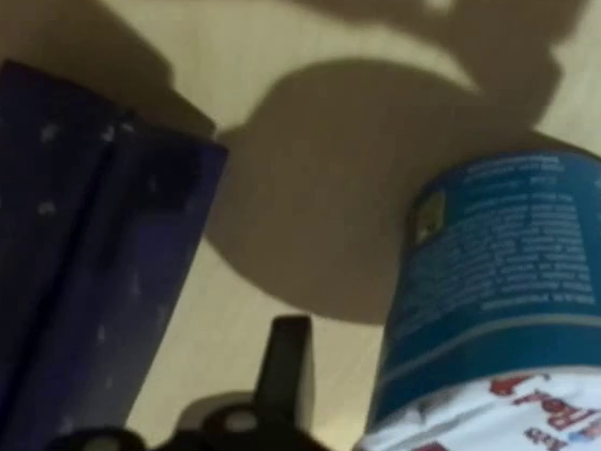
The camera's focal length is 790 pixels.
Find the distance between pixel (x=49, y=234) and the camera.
16.1 centimetres.
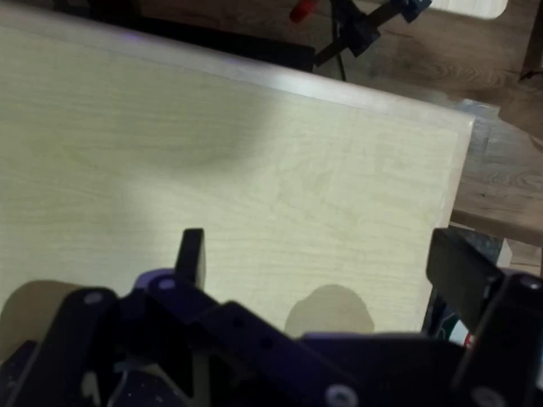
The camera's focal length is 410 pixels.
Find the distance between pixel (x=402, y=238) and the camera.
48.0 centimetres.
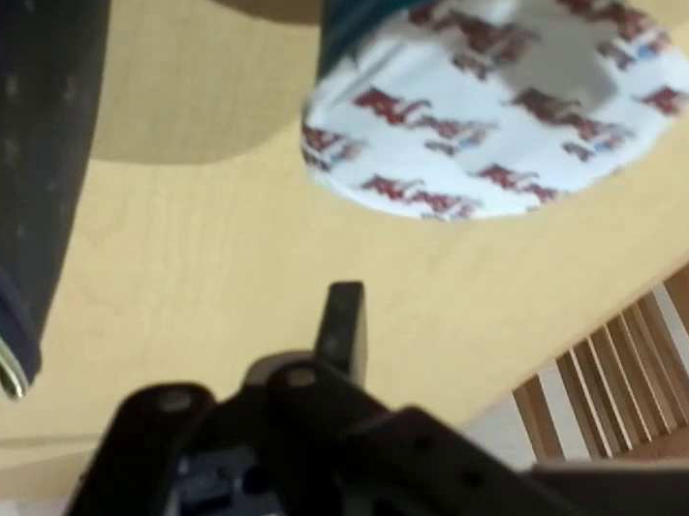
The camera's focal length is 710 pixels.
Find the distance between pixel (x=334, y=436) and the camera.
9.9 centimetres.
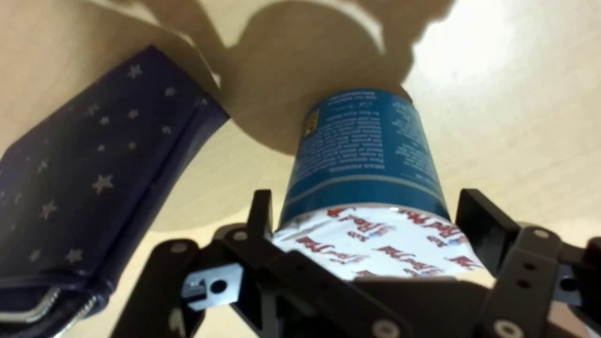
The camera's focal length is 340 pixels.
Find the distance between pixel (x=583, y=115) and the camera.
20.5 centimetres.
